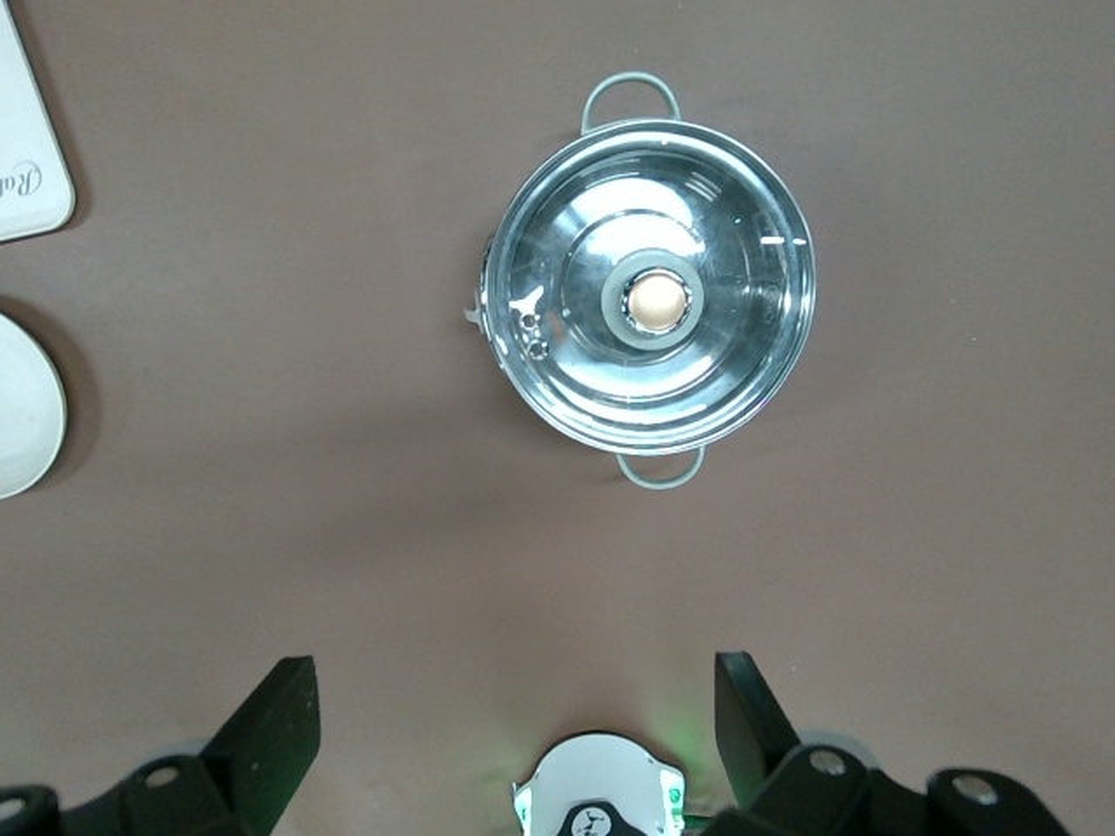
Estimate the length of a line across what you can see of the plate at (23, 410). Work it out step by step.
Physical size: about 14.4 cm
Opposite edges: (33, 338), (33, 485)
Size in the image = 485 - 338 = 147 px
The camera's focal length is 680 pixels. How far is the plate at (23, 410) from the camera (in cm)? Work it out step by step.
Distance from the camera = focal length * physical size / size in the image = 680 * 14.4 / 147 = 66.6 cm
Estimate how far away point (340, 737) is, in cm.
74.7
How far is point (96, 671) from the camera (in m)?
0.735
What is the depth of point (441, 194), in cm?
60.4
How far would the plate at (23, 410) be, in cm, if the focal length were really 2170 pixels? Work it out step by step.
Distance from the camera = focal length * physical size / size in the image = 2170 * 14.4 / 147 = 212.6 cm
